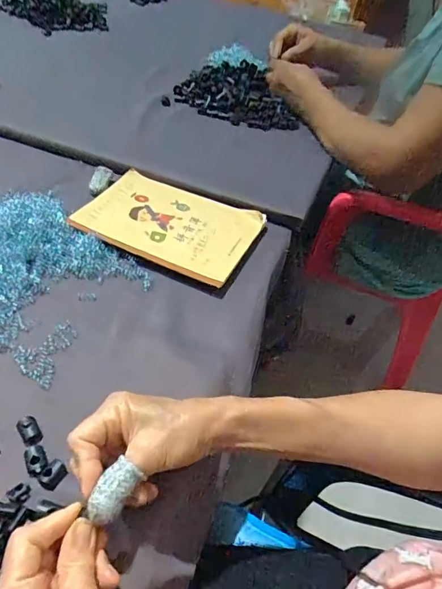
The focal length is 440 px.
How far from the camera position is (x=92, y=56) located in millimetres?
1043

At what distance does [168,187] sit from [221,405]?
14.21 inches

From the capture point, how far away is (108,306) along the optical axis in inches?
18.61

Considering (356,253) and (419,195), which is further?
(356,253)

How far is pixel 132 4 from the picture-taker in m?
1.222

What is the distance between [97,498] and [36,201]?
387 millimetres

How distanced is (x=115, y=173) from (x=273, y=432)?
0.451 meters

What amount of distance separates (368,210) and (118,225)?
1.319 feet

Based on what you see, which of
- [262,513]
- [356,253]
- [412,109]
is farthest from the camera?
[356,253]

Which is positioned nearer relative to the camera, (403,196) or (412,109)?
(412,109)

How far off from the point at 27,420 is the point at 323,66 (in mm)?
856

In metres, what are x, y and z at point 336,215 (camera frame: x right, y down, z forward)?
(0.188, -0.129, 0.714)

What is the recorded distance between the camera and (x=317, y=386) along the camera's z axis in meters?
1.129

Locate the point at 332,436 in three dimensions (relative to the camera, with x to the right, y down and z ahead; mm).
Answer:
(89, 113, 349)

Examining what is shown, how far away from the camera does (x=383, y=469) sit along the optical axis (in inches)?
14.34

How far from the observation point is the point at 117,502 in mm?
284

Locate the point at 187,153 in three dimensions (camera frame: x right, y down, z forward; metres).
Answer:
(-0.095, -0.400, 1.241)

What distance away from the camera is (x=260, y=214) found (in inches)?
22.26

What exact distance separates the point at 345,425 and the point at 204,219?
0.317 m

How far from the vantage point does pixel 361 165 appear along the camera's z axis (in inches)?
25.34

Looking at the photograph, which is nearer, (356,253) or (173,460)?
(173,460)

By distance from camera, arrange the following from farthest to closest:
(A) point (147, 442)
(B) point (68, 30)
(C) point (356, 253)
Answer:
(B) point (68, 30)
(C) point (356, 253)
(A) point (147, 442)

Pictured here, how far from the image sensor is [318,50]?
831 mm
